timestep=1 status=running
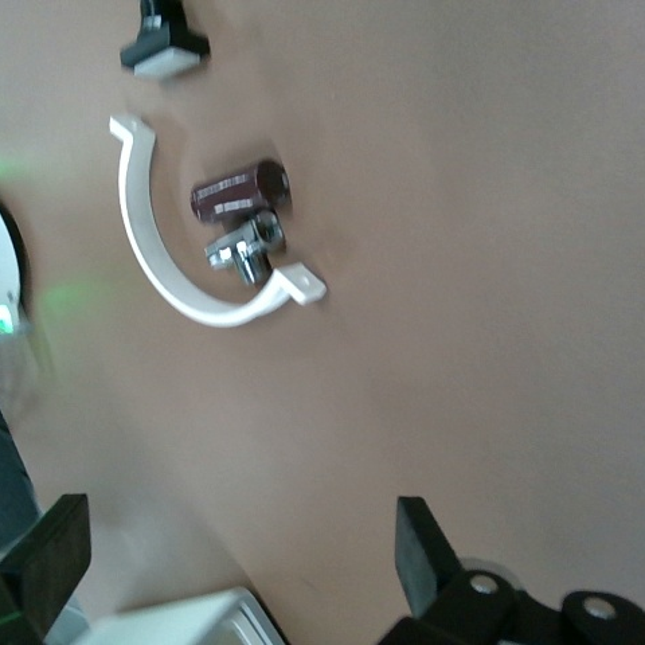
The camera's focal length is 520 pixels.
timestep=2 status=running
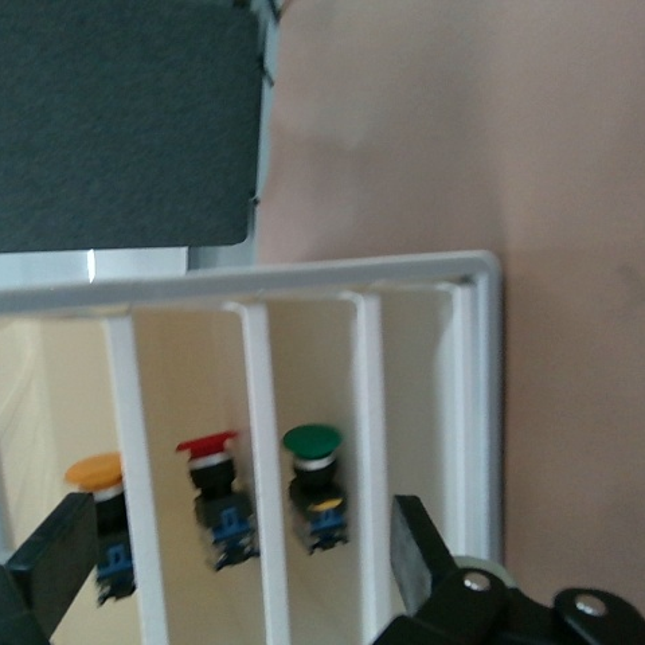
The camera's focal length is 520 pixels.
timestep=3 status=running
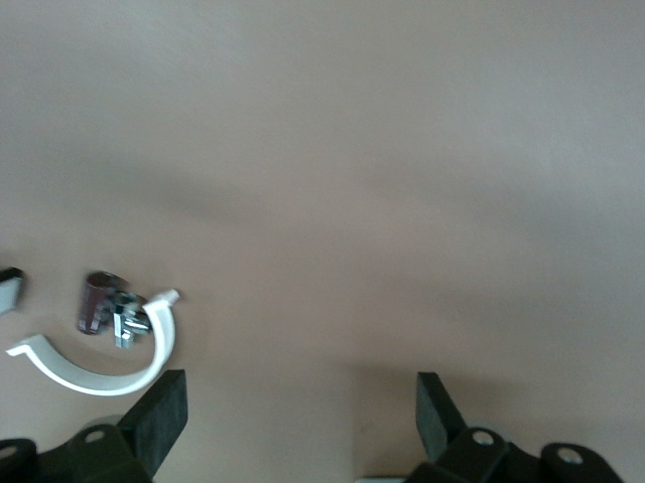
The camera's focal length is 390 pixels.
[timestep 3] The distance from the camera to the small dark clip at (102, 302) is 38.7 centimeters.
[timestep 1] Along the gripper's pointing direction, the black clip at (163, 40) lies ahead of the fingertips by 16.4 centimeters.
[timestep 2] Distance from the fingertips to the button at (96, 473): 15.9 centimeters.
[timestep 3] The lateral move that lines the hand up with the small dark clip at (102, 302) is 21.3 centimeters to the left.
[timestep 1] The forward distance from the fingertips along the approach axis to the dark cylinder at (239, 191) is 16.4 centimeters.
